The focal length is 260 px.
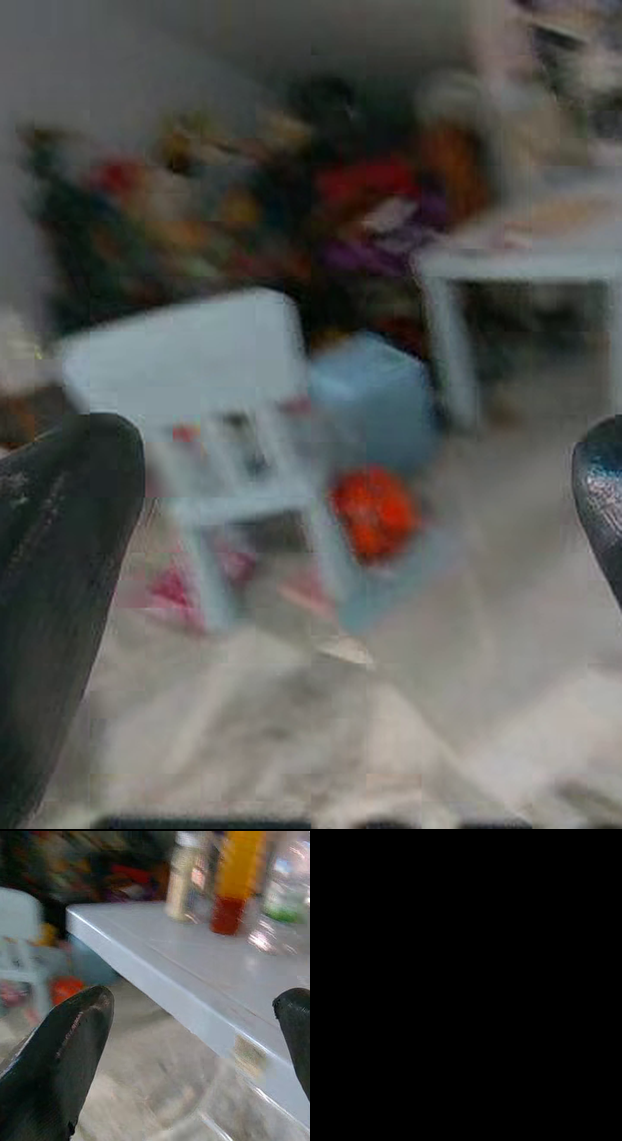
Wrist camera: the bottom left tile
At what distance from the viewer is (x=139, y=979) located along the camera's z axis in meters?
0.336

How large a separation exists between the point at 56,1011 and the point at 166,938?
35.4 centimetres

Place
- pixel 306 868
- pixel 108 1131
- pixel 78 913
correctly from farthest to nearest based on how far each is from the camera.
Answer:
pixel 108 1131, pixel 78 913, pixel 306 868

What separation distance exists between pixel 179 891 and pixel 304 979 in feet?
0.807

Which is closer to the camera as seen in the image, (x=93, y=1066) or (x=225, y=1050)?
(x=93, y=1066)

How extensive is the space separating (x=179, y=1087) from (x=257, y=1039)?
92.3 centimetres

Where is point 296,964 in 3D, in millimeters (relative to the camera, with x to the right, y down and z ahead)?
(217, -33, 389)

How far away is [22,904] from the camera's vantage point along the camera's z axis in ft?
3.177

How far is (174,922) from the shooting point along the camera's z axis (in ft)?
1.616

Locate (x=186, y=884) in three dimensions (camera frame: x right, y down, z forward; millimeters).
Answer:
(53, -171, 440)

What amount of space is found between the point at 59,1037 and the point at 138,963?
27.4 cm

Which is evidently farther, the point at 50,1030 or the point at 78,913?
the point at 78,913

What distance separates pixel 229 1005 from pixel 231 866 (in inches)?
9.52

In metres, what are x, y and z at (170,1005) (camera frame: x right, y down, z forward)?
(0.018, 0.022, 0.295)

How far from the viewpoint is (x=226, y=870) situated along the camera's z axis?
0.397 metres

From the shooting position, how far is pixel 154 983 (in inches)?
12.37

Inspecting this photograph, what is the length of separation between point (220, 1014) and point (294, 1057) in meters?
0.159

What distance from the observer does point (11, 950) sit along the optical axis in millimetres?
1140

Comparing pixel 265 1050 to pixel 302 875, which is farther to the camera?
pixel 302 875

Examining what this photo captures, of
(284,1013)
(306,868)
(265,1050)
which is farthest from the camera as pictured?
(306,868)

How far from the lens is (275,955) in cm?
39.7

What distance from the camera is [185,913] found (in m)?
0.471

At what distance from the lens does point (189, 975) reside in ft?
1.029
